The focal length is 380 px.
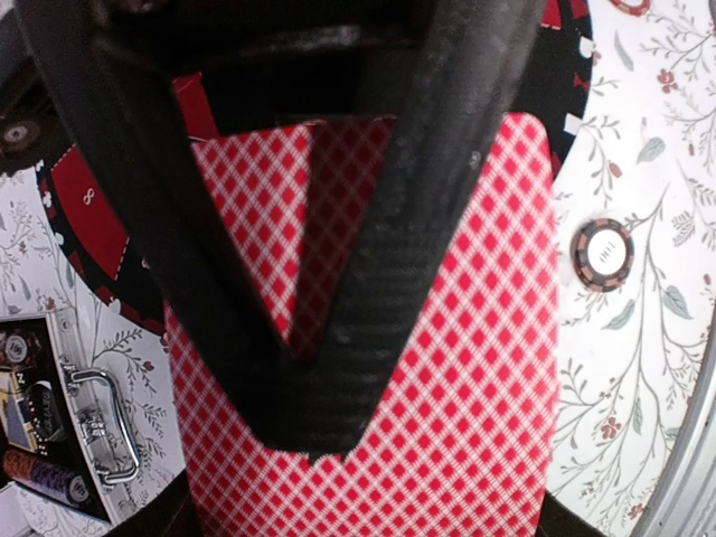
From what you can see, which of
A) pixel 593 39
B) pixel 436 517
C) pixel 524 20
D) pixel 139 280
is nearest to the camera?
pixel 524 20

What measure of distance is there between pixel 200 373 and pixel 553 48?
0.823 ft

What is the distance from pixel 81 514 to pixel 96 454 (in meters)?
0.094

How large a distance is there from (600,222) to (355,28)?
20.7 centimetres

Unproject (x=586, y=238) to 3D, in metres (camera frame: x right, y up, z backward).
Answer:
(0.134, 0.014, -0.192)

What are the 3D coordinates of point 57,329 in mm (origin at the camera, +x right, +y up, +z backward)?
(-242, -54, -243)

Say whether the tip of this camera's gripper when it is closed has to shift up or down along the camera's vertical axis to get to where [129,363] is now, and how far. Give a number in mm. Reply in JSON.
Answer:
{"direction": "down", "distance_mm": 27}

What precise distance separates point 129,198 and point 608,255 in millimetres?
230

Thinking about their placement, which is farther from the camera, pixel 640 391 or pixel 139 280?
pixel 139 280

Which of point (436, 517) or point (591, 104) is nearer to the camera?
point (436, 517)

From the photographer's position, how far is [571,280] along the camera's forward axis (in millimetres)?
200

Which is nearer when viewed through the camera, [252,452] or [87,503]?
[252,452]

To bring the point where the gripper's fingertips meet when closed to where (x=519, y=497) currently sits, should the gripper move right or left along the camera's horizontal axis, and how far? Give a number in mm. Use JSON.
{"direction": "right", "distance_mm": 26}

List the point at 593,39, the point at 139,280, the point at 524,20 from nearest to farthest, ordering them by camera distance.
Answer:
the point at 524,20
the point at 593,39
the point at 139,280

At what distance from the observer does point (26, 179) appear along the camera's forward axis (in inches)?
10.84

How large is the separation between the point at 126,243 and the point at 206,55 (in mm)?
254

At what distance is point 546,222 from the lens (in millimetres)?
48

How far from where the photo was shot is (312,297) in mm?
53

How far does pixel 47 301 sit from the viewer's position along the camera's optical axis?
0.903 feet

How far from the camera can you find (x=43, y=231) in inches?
10.70

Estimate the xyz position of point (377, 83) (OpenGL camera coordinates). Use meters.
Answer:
(0.005, 0.043, -0.085)

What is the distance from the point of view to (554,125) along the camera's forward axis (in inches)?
7.65

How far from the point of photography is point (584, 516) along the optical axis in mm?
203

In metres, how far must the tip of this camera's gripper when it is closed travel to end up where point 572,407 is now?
0.180

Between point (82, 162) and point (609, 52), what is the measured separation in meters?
0.404

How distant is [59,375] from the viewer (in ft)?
0.773

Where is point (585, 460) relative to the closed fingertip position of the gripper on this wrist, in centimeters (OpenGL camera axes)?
(15.6, -8.2, -10.9)
